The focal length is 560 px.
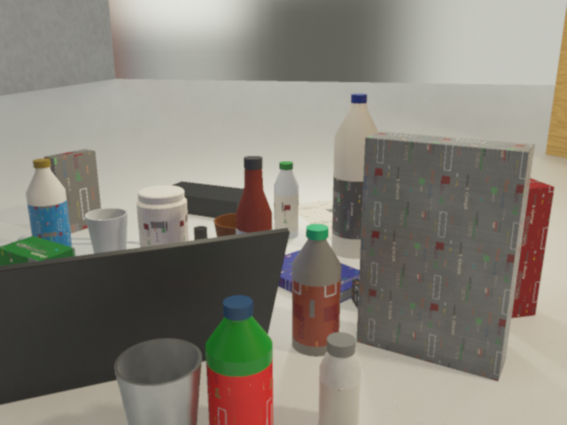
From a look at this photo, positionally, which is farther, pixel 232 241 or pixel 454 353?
pixel 454 353

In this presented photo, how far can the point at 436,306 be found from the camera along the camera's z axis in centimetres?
71.3

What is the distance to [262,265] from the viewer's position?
0.656 meters

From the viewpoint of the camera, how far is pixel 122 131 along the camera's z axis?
254.8 cm

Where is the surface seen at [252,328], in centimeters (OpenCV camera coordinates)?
(-3.1, 11.7, 55.8)

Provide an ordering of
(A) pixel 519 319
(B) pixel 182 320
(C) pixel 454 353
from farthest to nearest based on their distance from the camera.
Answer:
(A) pixel 519 319
(C) pixel 454 353
(B) pixel 182 320

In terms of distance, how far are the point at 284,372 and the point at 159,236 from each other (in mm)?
382

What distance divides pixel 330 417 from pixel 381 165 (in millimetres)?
307

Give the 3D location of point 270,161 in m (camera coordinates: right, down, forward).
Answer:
(-0.045, -0.176, 1.929)

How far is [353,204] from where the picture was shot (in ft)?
3.450

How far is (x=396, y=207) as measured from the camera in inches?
27.74

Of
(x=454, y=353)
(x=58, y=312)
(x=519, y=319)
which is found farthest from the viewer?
(x=519, y=319)

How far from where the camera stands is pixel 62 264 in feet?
1.802

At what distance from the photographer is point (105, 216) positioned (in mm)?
1064

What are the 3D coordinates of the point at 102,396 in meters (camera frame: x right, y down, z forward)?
(-0.218, 0.222, 0.671)

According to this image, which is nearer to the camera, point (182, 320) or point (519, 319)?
point (182, 320)

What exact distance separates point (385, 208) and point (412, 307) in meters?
0.137

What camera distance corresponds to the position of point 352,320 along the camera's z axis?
0.851 metres

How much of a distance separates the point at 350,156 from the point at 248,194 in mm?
242

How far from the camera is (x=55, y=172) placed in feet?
3.835

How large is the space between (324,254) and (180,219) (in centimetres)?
36.2

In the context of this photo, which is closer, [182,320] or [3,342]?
[3,342]

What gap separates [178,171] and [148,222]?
83.3 cm
